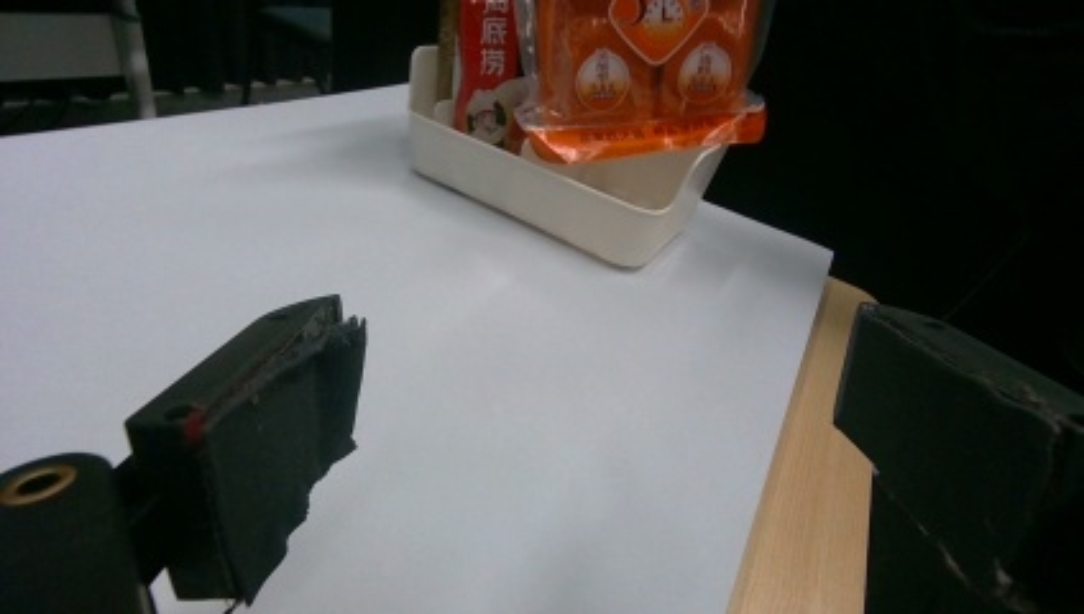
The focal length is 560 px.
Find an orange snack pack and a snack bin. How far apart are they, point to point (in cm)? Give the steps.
Orange snack pack: pixel (637, 62), depth: about 35.8 cm
Snack bin: pixel (614, 205), depth: about 36.8 cm
Offset across the image: about 9.2 cm
Depth offset = 36.8 - 35.8 = 1.0 cm
Straight-line distance = sqrt(offset across the image^2 + depth offset^2) = sqrt(9.2^2 + 1.0^2) = 9.3 cm
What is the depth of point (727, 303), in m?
0.392
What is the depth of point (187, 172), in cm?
37.6
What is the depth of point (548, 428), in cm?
25.7
